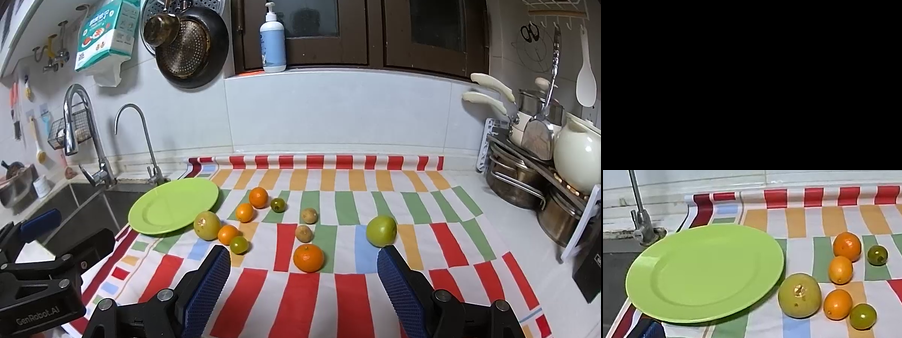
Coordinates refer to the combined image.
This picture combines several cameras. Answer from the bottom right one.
width (the large yellow-green citrus fruit at pixel (799, 295)) ... 4.7 centimeters
spatial distance the round lime-green plastic plate at pixel (704, 273) to the large yellow-green citrus fruit at pixel (799, 295) ... 16.2 centimeters
